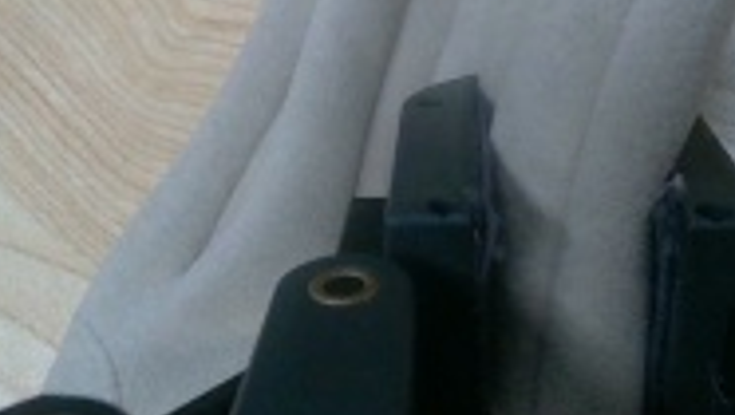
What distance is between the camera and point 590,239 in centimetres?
8.1

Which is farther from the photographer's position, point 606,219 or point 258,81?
point 258,81

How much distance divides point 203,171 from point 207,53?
3.1 cm

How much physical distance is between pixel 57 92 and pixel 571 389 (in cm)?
12.9

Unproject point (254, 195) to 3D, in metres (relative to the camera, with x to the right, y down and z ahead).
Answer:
(-0.017, -0.002, 0.133)

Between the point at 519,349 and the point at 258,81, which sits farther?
the point at 258,81

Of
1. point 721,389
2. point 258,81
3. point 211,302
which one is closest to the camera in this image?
point 721,389

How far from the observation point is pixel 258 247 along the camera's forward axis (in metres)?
0.124

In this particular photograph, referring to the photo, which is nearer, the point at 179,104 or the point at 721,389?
the point at 721,389

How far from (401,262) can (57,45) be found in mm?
128

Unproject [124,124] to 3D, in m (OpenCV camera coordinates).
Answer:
(-0.045, -0.016, 0.165)

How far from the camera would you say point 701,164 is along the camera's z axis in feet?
0.266

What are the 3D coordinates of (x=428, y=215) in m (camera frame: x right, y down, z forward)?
(0.005, 0.001, 0.075)

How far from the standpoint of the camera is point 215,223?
13.8cm

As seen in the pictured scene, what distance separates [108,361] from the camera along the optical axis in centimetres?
13.0

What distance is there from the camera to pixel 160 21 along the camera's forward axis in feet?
0.561

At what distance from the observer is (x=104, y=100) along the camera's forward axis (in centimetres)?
16.9

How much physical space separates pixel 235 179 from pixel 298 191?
0.068ft

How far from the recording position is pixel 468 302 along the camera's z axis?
76 mm

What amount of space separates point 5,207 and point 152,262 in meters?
0.046

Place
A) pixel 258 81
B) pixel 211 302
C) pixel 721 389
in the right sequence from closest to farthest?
pixel 721 389, pixel 211 302, pixel 258 81

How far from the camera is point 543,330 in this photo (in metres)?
0.082

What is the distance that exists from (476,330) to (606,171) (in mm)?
20
